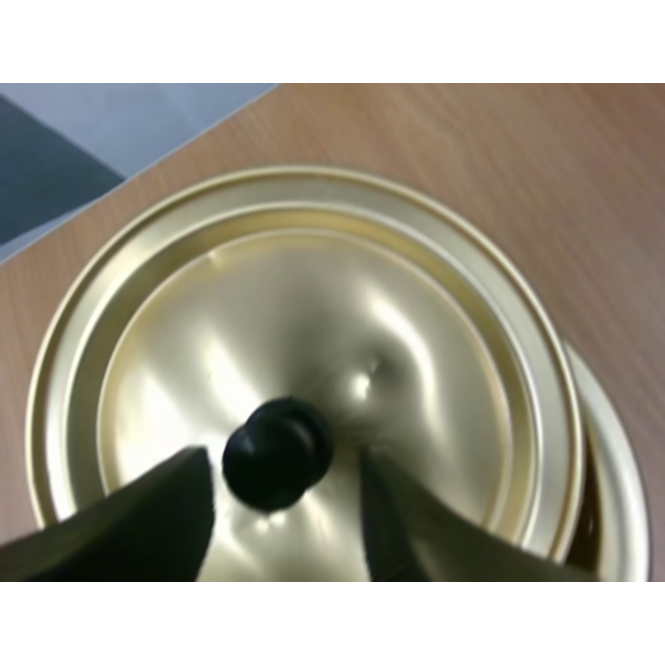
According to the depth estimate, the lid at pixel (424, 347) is 5.7 in from the camera.
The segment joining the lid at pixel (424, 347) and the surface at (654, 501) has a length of 4.8 in.
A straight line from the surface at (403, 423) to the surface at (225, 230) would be 3.3 in long.
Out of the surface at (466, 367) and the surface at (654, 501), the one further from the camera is the surface at (654, 501).
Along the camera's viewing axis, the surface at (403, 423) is 5.7 in out.
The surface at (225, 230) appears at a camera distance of 6.0 in.
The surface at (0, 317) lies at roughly 11.6 in from the camera.
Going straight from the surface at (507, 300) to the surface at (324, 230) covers 2.4 in.
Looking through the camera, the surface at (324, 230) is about 5.9 in away.
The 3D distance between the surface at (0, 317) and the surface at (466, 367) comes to 11.7 in.
